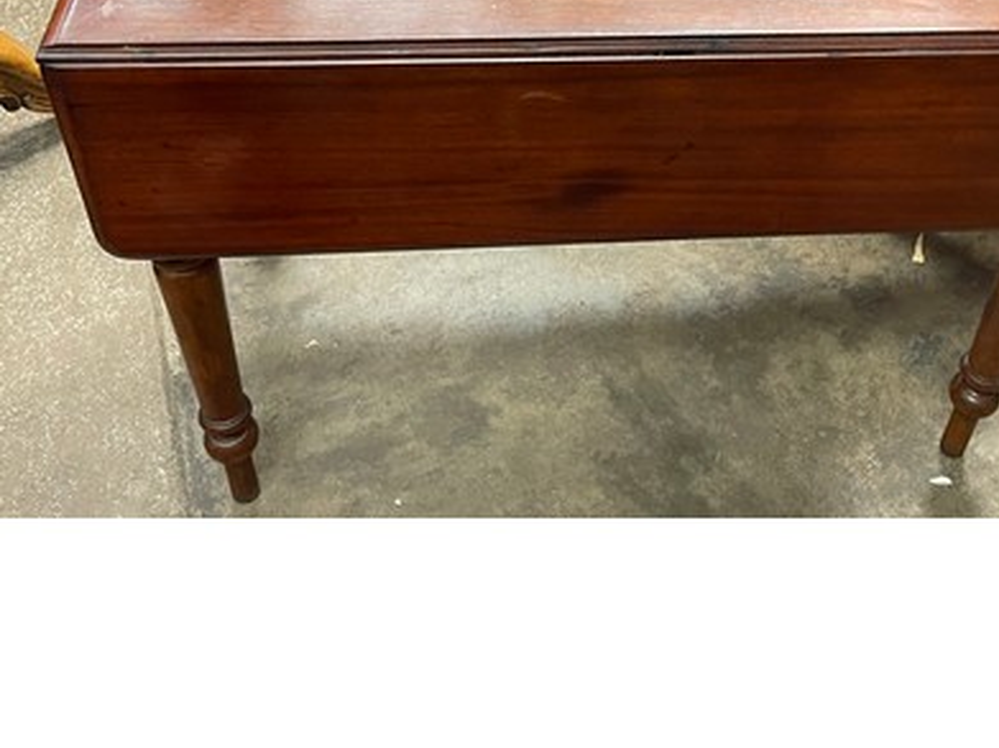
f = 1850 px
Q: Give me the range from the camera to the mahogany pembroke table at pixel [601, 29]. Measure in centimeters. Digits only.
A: 171.8
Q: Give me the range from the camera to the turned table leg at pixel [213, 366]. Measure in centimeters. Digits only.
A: 194.6
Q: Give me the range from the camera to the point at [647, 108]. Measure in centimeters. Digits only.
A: 173.9
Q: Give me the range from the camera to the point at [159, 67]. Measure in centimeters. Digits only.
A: 165.1
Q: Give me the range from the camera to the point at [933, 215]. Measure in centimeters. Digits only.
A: 188.4
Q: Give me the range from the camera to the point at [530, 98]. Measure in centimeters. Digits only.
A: 171.7
